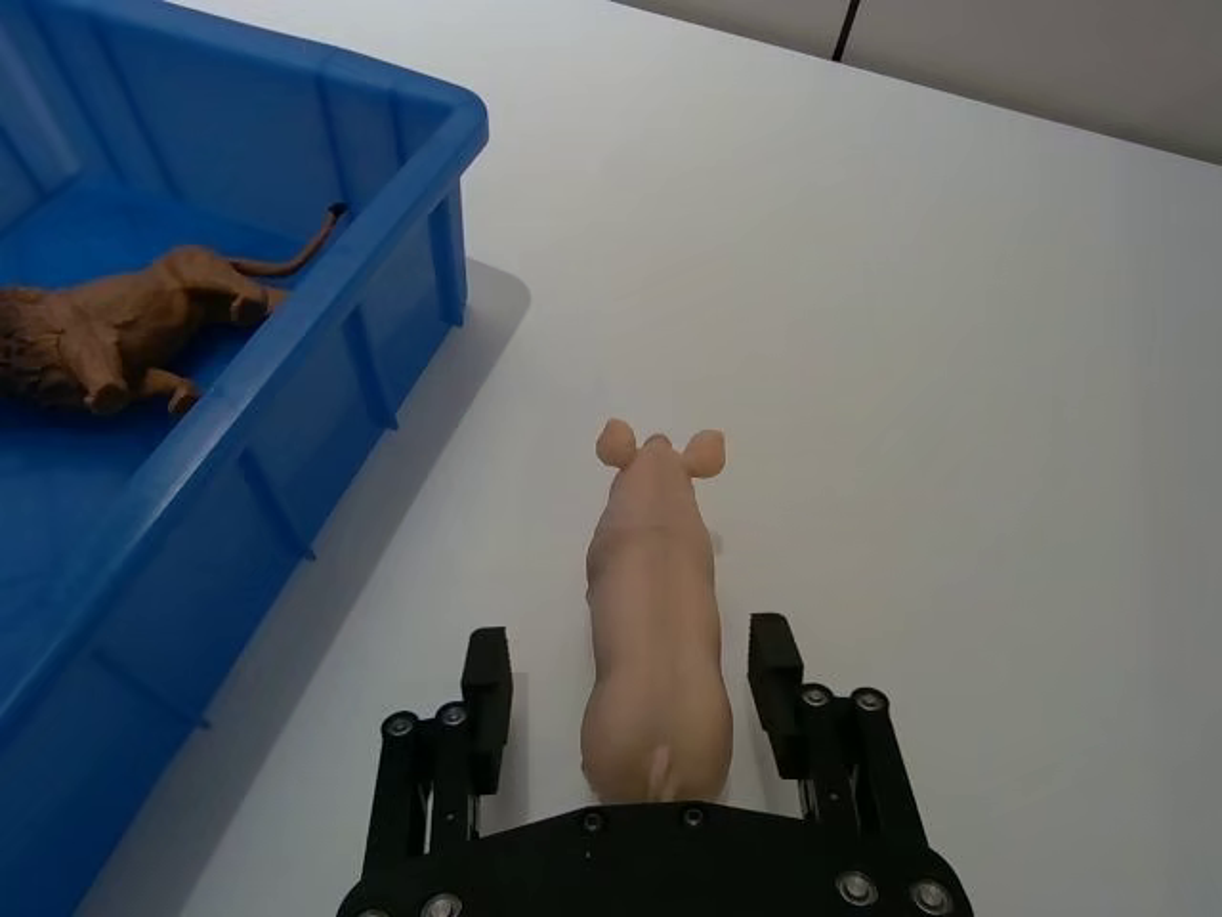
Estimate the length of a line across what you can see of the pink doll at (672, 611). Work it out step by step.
True size ≈ 2.7 cm
Edges: (590, 611), (718, 611)
Size in pixels = 718 - 590 = 128 px
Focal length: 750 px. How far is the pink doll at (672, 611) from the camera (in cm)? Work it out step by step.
Depth = focal length × true size / size in pixels = 750 × 2.7 / 128 = 15.8 cm
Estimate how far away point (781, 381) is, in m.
0.260
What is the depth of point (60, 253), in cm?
25.6
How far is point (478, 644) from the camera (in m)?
0.165
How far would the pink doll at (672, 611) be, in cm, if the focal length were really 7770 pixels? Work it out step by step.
Depth = focal length × true size / size in pixels = 7770 × 2.7 / 128 = 163.9 cm
